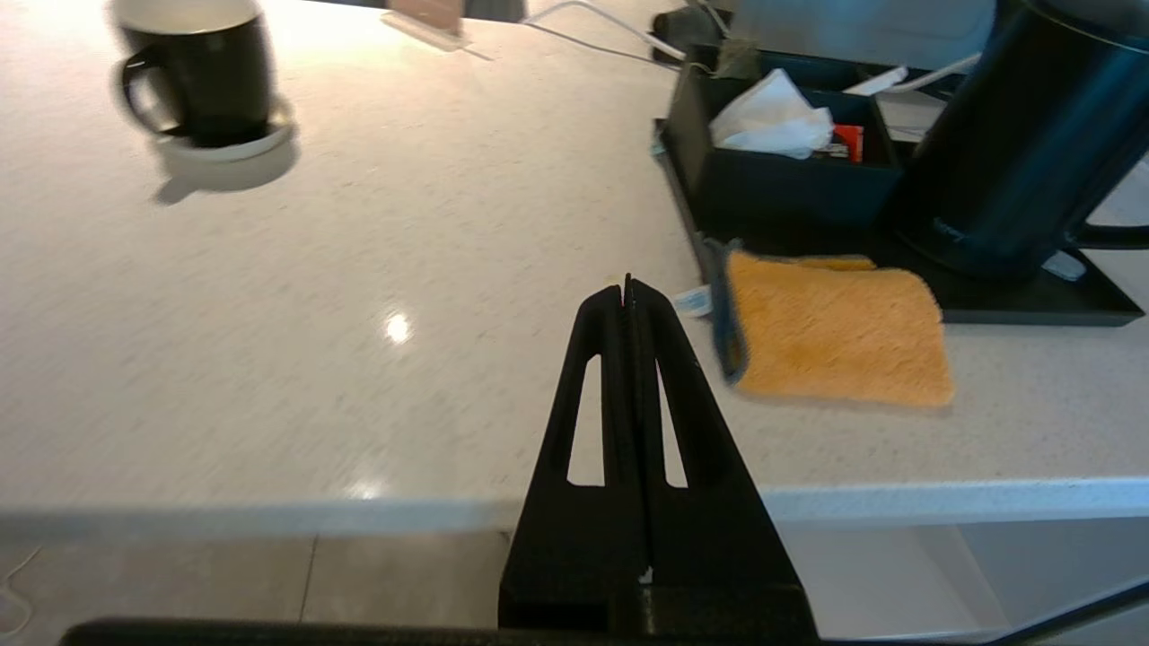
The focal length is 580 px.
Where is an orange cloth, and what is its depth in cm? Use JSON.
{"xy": [835, 336], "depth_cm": 37.7}
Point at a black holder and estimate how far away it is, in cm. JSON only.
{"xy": [772, 184], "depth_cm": 44.4}
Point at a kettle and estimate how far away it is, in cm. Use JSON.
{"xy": [1023, 152], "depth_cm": 41.0}
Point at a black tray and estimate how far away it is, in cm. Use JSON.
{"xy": [1032, 309], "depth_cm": 44.2}
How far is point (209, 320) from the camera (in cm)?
33.4
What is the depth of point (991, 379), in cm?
39.8
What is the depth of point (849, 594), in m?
0.707
